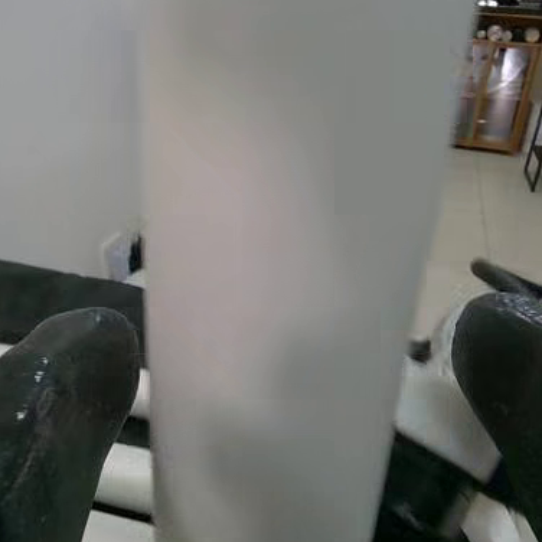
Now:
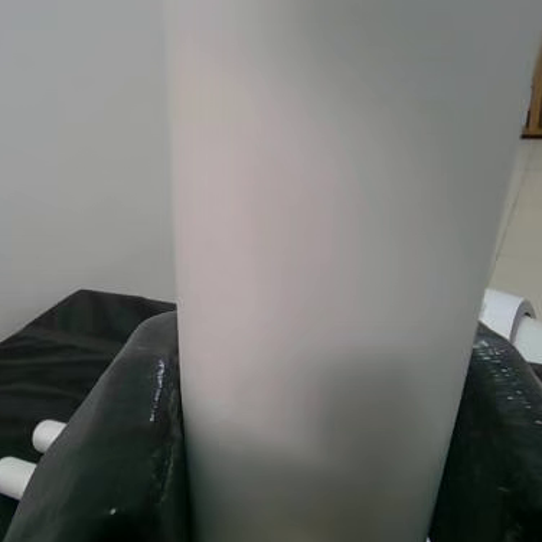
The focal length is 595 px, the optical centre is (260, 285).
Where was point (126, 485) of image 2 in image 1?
on the gripper
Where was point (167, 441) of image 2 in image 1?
on the gripper
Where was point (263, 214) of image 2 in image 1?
out of view
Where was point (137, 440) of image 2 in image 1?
on the gripper
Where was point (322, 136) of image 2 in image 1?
out of view
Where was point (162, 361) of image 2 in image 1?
on the gripper
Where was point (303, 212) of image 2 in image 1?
out of view
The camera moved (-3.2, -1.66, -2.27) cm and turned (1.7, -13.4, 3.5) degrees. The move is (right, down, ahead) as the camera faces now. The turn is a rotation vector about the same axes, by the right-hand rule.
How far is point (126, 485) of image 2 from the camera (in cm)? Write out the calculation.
Same point in image 1: it moves with the camera, so can't triangulate
Estimated depth ≈ 5.7 cm
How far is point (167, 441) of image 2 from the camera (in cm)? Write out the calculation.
Same point in image 1: it moves with the camera, so can't triangulate
Estimated depth ≈ 6.2 cm
